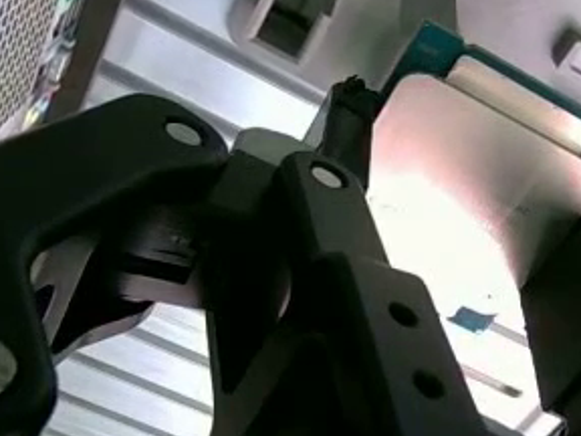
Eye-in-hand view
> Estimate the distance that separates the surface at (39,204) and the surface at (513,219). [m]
0.101m
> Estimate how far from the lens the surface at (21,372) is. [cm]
7.1cm
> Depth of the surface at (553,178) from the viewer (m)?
0.157m
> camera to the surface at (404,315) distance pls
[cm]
9.2cm
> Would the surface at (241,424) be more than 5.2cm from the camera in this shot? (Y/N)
Y
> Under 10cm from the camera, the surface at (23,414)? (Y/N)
Y
